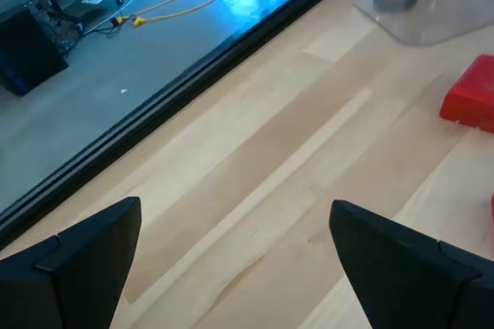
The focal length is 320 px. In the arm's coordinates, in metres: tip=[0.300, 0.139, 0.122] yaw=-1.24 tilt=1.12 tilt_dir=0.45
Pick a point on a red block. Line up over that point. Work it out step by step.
Red block: pixel (477, 105)
Where the gripper would land: (270, 323)
Error right in the image ≈ 0.178 m
Error up in the image ≈ 0.128 m
Image right, in the arm's axes = (cos(yaw), sin(yaw)) = (cos(-1.24), sin(-1.24)) = (0.325, -0.946)
Image up, in the arm's axes = (-sin(yaw), cos(yaw)) = (0.946, 0.325)
Move = error right * image right + error up * image up = 0.178 * (0.325, -0.946) + 0.128 * (0.946, 0.325) = (0.179, -0.127) m
Target = tip + move = (0.300, 0.139) + (0.179, -0.127) = (0.479, 0.012) m
Distance to move = sqrt(0.179^2 + (-0.127)^2) = 0.219 m
Lined up to begin with (within 0.02 m)? 0.219 >= 0.02, so no
